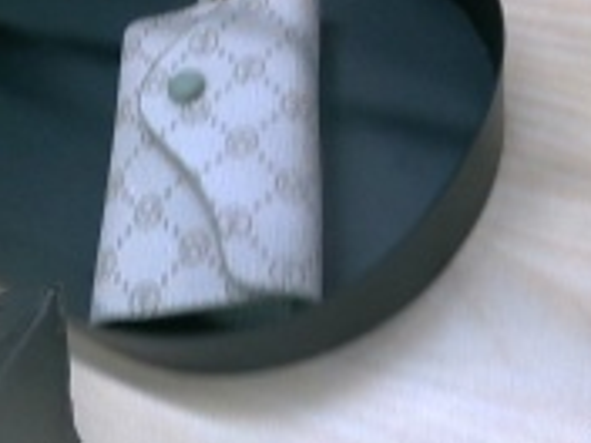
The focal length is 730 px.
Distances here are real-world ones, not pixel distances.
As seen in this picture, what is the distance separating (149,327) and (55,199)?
68 millimetres

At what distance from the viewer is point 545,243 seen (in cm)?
18.5

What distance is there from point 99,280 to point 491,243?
10.3 cm

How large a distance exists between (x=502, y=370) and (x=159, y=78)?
0.397 feet

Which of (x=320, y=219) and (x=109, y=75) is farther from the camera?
(x=109, y=75)

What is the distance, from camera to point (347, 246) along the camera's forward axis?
7.72 inches

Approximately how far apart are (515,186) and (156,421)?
11.3 cm

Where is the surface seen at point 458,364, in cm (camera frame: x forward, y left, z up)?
(17.5, -3.9, -3.5)

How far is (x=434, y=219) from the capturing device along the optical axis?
6.63 inches

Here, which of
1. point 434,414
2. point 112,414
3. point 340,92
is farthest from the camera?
point 340,92

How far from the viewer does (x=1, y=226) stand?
235 mm

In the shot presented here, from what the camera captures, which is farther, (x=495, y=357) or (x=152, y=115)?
(x=152, y=115)

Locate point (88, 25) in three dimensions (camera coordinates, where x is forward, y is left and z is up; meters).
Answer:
(0.270, 0.076, 0.071)

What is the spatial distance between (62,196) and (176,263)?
0.227 feet

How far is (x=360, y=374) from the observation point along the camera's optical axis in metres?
0.180

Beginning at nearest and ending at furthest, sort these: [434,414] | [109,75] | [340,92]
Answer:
[434,414] < [340,92] < [109,75]

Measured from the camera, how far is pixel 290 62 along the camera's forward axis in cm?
20.3

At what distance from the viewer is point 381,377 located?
178mm

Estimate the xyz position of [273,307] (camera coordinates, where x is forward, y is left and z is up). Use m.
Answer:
(0.179, 0.005, -0.021)

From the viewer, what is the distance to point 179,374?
0.193 meters

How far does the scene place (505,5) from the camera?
22.5 centimetres

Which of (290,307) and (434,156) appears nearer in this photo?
(290,307)
